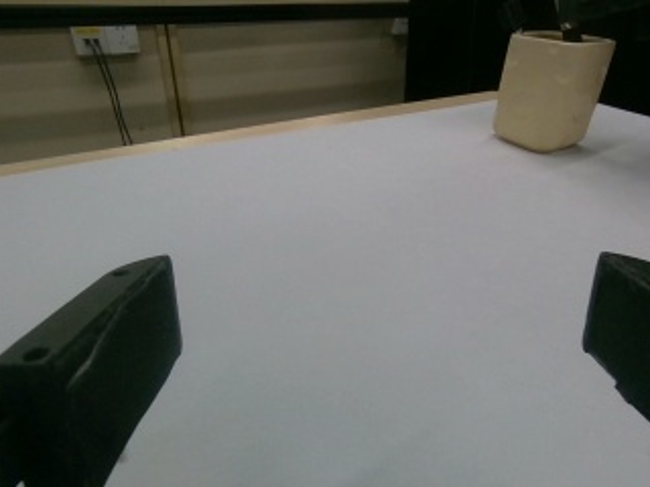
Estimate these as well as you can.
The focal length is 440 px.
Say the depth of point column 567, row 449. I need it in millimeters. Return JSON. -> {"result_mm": 176}
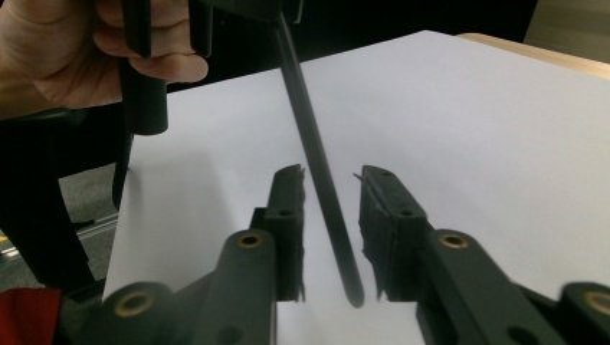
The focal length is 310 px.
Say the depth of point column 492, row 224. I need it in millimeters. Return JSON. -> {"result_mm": 201}
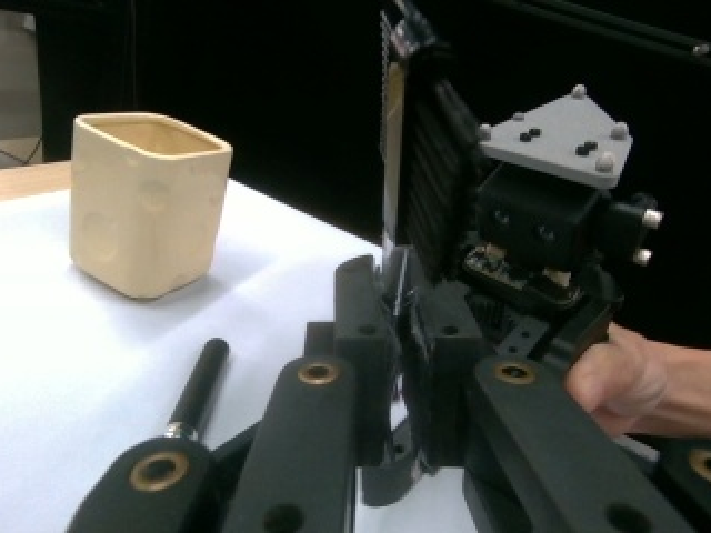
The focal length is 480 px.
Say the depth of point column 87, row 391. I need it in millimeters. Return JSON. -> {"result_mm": 252}
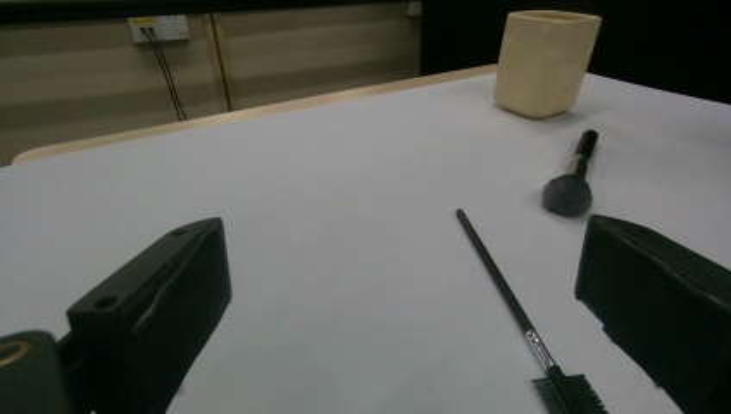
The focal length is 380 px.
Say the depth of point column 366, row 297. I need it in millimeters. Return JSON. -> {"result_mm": 215}
